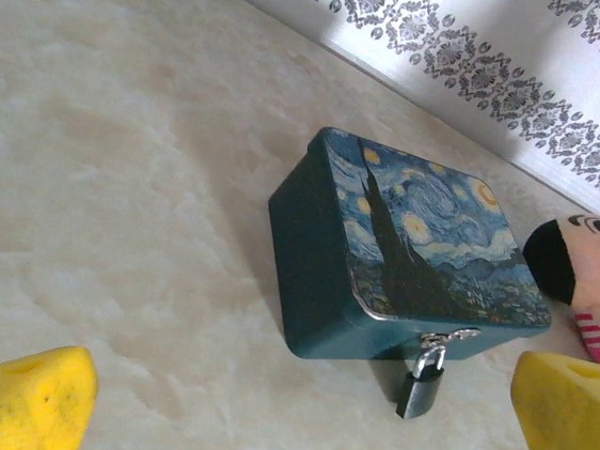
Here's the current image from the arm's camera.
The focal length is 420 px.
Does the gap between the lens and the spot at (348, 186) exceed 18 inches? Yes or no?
no
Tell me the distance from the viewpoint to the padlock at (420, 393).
10.3 inches
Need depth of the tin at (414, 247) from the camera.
9.8 inches
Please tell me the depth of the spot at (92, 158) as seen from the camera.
10.0 inches
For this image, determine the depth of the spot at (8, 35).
10.6 inches
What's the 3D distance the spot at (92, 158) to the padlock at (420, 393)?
9.8 inches
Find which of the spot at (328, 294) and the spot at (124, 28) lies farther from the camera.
the spot at (124, 28)
